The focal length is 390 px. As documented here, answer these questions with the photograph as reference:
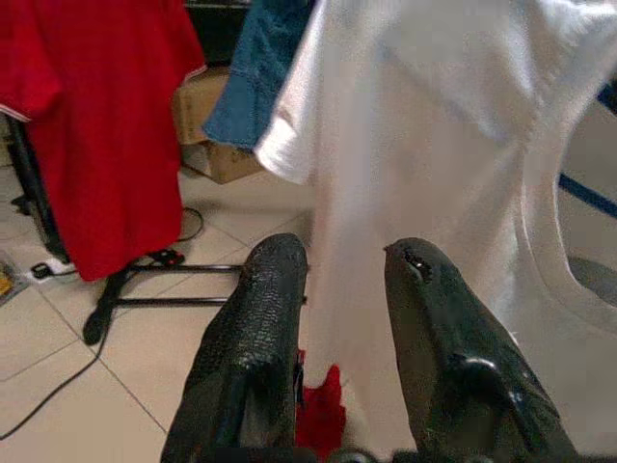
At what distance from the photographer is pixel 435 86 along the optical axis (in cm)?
23.8

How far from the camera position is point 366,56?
263 millimetres

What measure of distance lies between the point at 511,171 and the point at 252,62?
0.563m

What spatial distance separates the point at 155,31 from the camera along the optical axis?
81.1 centimetres

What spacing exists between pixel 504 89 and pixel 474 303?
17.5 cm

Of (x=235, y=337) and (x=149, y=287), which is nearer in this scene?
(x=235, y=337)

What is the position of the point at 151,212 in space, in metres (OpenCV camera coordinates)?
(-0.374, -0.047, 0.920)

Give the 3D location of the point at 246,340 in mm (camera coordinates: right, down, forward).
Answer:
(-10, 17, 60)

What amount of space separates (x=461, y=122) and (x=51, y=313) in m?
1.001

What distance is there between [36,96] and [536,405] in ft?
2.593

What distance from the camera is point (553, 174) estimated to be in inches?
7.50

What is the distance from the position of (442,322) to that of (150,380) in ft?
2.871

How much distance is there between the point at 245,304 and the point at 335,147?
0.249 metres

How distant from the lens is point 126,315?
0.926 m

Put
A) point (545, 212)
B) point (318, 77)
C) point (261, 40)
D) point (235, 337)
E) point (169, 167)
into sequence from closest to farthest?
point (235, 337), point (545, 212), point (318, 77), point (261, 40), point (169, 167)

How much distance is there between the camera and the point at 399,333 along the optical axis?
84 mm

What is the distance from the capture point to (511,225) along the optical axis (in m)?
0.211

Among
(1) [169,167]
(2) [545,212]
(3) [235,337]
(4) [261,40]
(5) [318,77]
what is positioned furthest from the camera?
(1) [169,167]

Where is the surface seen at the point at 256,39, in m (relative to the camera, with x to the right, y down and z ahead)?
(-0.089, -0.332, 0.660)

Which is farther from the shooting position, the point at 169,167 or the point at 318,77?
the point at 169,167

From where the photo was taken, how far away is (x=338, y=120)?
0.955 ft

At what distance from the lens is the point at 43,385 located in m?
0.778
